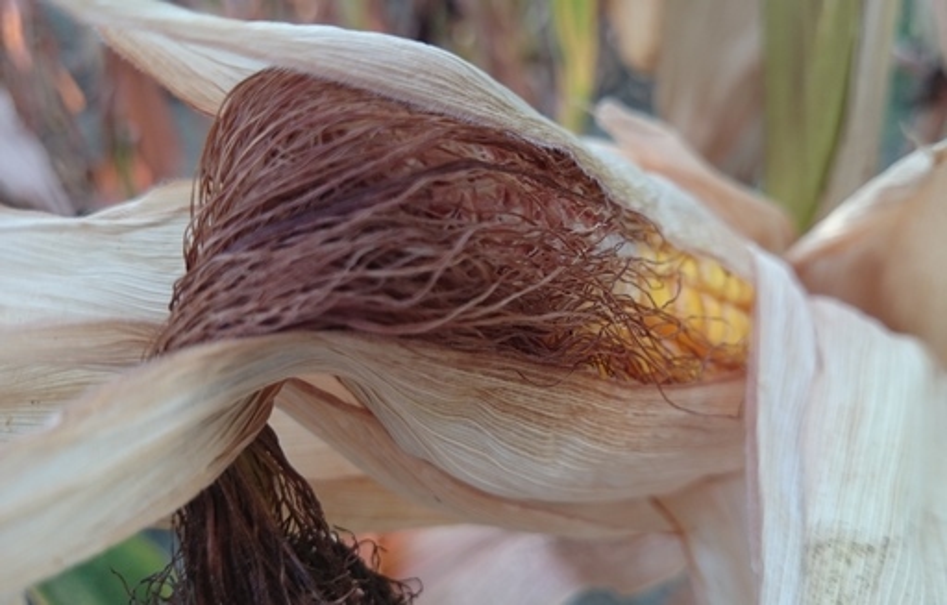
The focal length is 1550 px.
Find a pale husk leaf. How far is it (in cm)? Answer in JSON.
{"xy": [541, 422], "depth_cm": 31.2}
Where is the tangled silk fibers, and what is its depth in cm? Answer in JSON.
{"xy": [415, 237], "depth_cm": 27.9}
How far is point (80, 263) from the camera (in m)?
0.309
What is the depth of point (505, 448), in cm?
31.2
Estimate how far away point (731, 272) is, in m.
0.371
